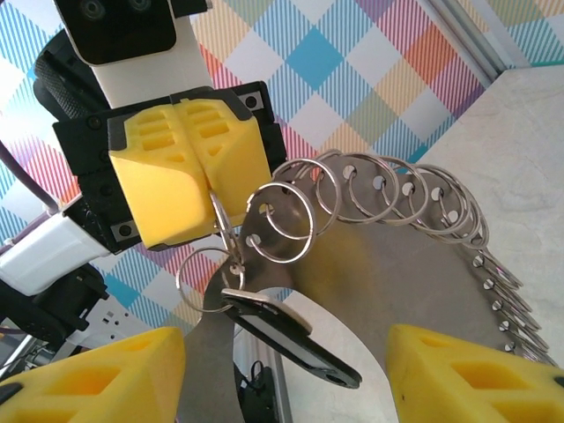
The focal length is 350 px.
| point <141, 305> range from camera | 83 cm |
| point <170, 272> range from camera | 81 cm |
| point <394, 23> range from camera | 69 cm |
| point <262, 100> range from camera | 18 cm |
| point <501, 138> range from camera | 57 cm |
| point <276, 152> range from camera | 18 cm |
